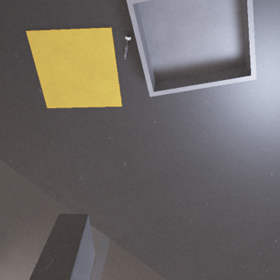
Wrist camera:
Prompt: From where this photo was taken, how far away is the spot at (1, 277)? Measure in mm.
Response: Roughly 2095 mm from the viewpoint.

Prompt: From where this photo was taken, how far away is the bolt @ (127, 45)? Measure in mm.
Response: Roughly 369 mm from the viewpoint.

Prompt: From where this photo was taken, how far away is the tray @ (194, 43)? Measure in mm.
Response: Roughly 360 mm from the viewpoint.

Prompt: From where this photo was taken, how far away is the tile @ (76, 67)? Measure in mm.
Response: Roughly 393 mm from the viewpoint.

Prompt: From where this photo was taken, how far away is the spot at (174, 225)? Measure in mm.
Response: Roughly 528 mm from the viewpoint.

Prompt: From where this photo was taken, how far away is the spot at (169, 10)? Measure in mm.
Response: Roughly 344 mm from the viewpoint.

